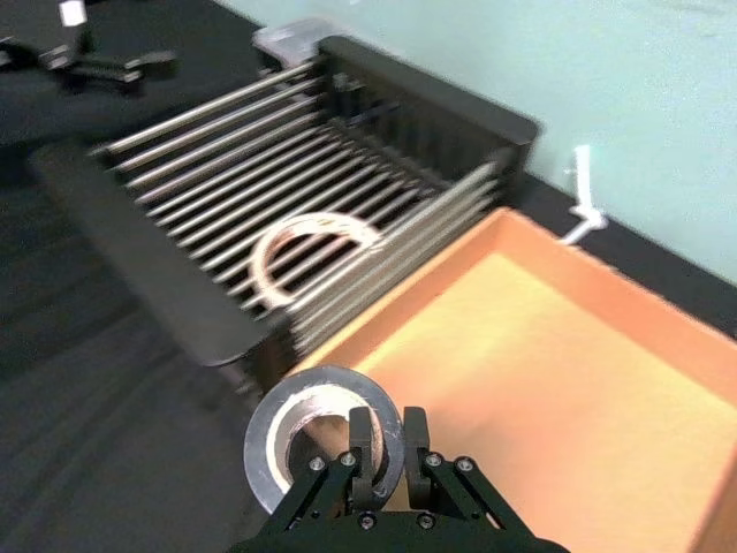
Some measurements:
In terms of distance to the camera, between the roll @ <323, 440> and the point at <464, 116> the larger belongs to the point at <464, 116>.
The camera is separated from the point at <616, 437> by 26 cm.
Straight-line distance, the point at <129, 438> to the roll @ <323, 440>: 11 cm.
The depth of the point at <252, 366> is 20 cm.
From the lens, the point at <557, 431> is about 26 cm away.
The point at <423, 106> lies at roughly 34 cm from the camera.
Seen from the camera, the point at <129, 438> lies at a depth of 25 cm.
The Euclidean distance from the point at <464, 116> to the point at <557, 431> measures 21 cm.
